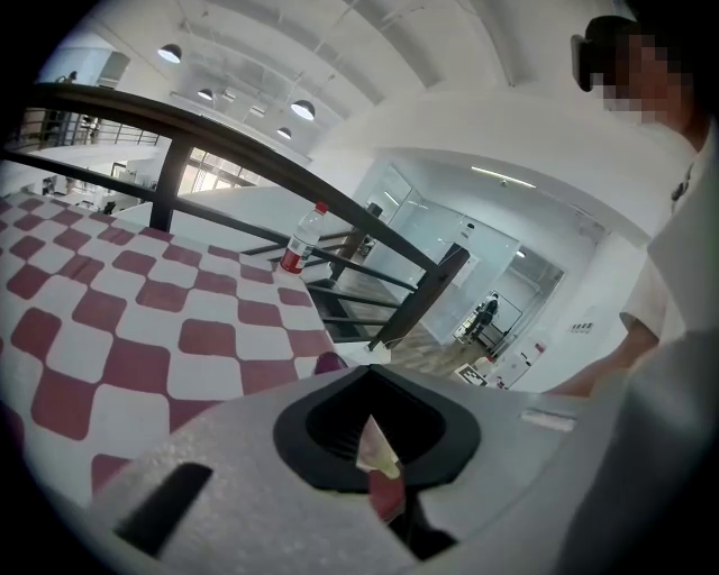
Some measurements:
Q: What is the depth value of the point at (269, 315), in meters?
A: 0.32 metres
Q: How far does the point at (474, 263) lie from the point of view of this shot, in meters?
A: 3.06 metres
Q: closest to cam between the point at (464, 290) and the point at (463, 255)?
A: the point at (463, 255)
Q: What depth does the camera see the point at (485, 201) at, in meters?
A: 2.85 metres
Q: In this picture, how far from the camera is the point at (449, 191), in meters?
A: 3.45 metres
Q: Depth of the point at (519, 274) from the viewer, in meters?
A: 4.03 metres
